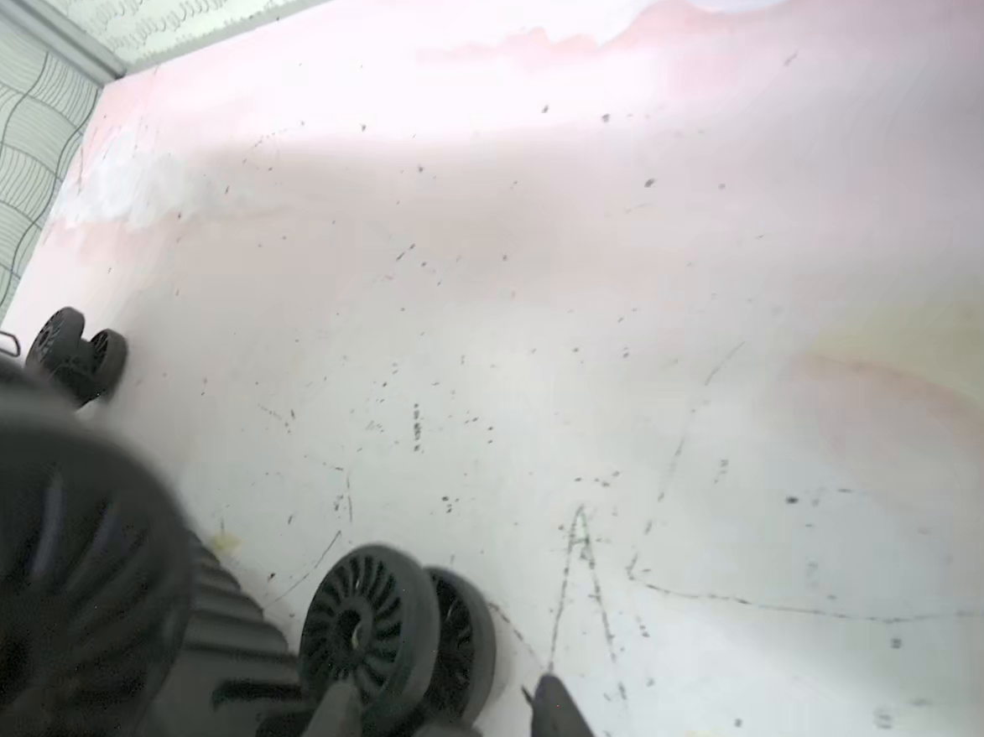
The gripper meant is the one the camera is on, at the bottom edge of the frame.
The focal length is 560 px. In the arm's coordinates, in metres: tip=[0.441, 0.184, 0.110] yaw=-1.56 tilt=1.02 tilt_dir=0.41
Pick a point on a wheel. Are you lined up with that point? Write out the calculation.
Wheel: at (367, 640)
Going straight down, the gripper lands at: (600, 705)
Gap right in the picture ≈ -0.049 m
Gap up in the picture ≈ 0.015 m
Picture right, in the arm's axes = (cos(yaw), sin(yaw)) = (cos(-1.56), sin(-1.56)) = (0.011, -1.000)
Picture up, in the arm's axes = (-sin(yaw), cos(yaw)) = (1.000, 0.011)
Move = gap right × picture right + gap up × picture up = -0.049 × (0.011, -1.000) + 0.015 × (1.000, 0.011) = (0.014, 0.049) m
Target = tip + move = (0.441, 0.184) + (0.014, 0.049) = (0.455, 0.233) m
Length of the move = √(0.014² + 0.049²) = 0.051 m
Lined up (within 0.02 m)? 0.051 ≥ 0.02, so no
